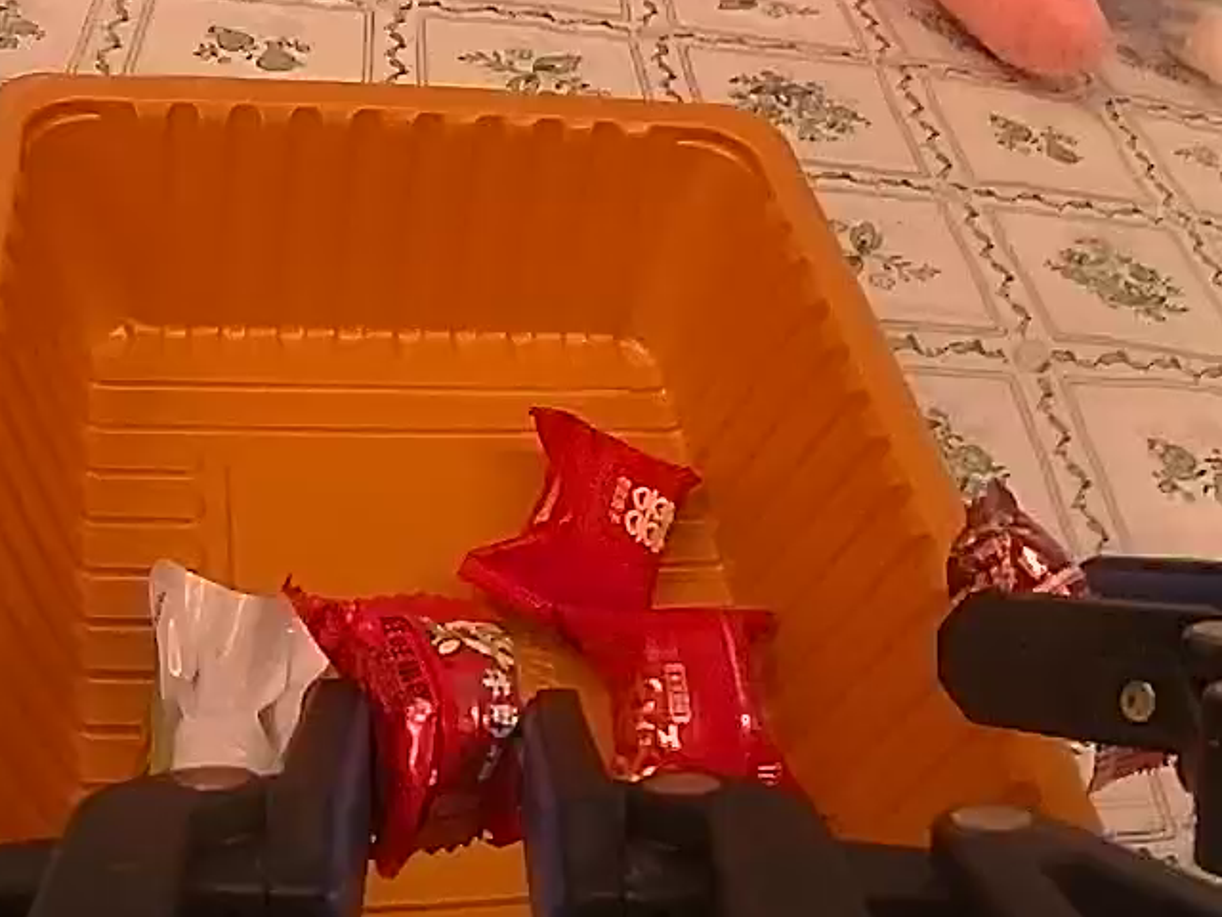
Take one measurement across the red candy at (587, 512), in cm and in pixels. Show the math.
Physical size ≈ 4.8 cm
Edges: (538, 620), (620, 441)
Size in the image = √((620 − 538)² + (620 − 441)²) = 197 px
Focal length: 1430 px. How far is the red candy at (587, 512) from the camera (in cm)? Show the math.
Distance from the camera = focal length × physical size ÷ size in the image = 1430 × 4.8 ÷ 197 = 34.8 cm
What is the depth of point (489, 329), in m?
0.408
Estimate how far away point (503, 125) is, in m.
0.379
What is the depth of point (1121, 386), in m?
0.432
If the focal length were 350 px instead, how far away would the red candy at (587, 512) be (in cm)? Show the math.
Distance from the camera = focal length × physical size ÷ size in the image = 350 × 4.8 ÷ 197 = 8.5 cm
